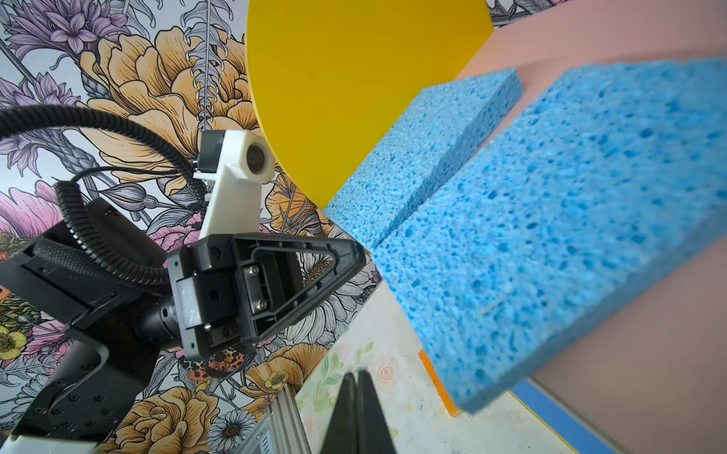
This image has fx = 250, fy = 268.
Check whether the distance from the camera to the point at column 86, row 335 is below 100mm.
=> No
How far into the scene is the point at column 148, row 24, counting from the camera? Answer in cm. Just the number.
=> 40.3
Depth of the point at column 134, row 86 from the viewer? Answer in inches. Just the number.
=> 16.4
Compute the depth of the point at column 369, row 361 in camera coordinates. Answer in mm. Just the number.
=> 597
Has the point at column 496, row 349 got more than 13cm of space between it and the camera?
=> No
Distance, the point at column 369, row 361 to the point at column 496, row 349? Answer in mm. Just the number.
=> 571
